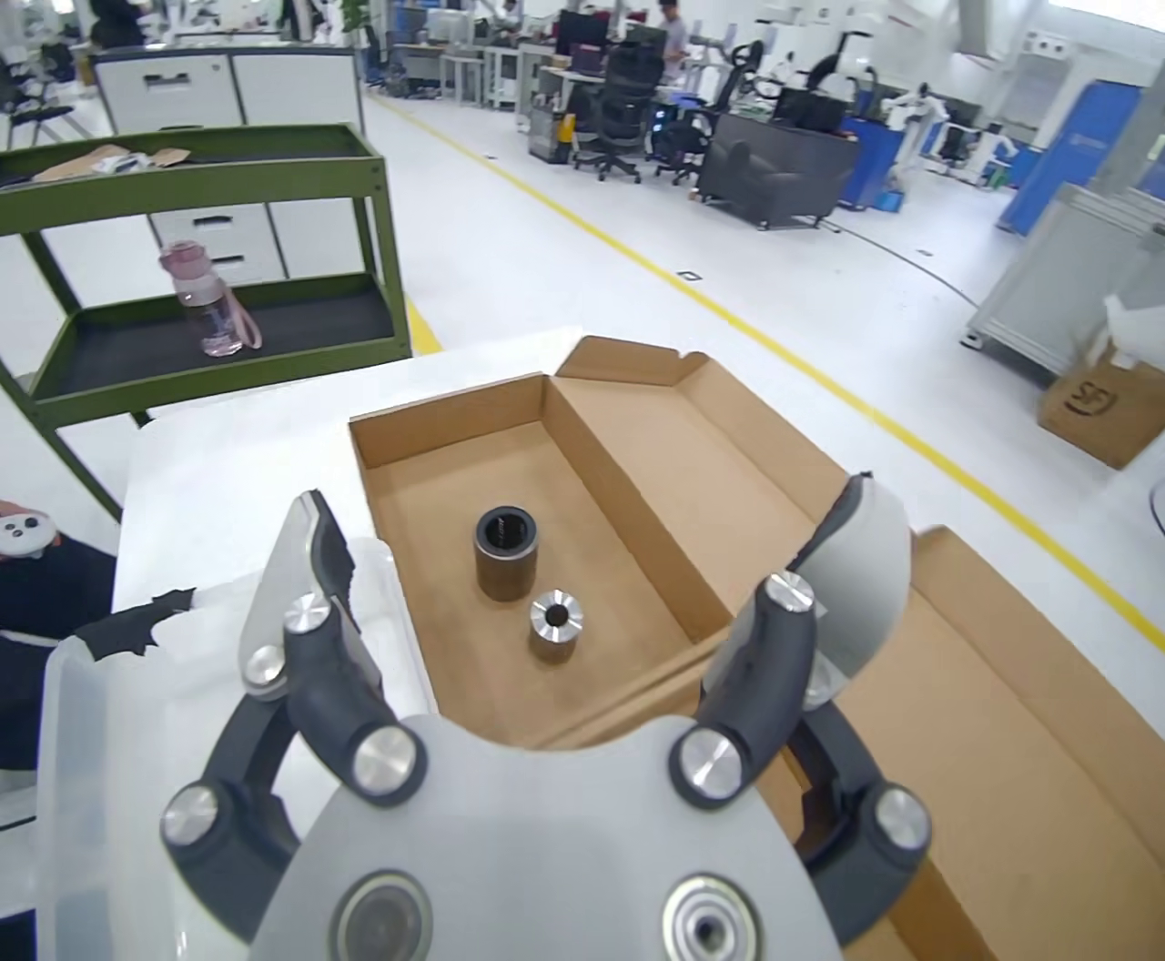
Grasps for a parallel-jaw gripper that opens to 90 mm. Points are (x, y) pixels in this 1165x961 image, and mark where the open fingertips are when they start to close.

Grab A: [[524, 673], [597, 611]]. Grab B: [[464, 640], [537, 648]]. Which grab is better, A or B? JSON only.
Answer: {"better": "A", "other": "finger_hits_object"}

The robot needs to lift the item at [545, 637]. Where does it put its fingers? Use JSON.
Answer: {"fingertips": [[517, 626], [592, 634]]}

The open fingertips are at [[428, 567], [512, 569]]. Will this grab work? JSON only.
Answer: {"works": false, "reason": "finger_hits_object"}

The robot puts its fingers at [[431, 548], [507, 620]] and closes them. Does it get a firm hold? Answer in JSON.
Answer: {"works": false, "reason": "slips"}

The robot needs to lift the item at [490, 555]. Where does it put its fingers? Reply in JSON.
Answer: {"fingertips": [[465, 557], [548, 549]]}

